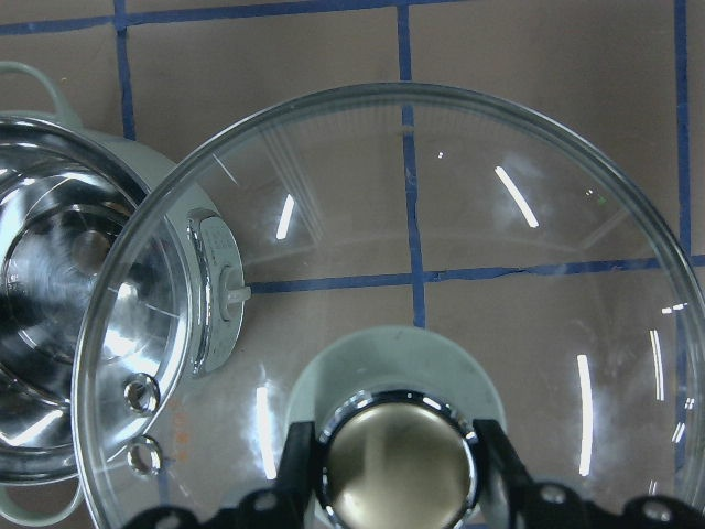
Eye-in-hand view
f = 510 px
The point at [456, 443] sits 5.3 inches from the camera.
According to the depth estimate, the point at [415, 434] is 5.3 inches from the camera.
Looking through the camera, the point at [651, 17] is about 16.9 inches away.
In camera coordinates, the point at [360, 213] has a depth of 17.4 inches.
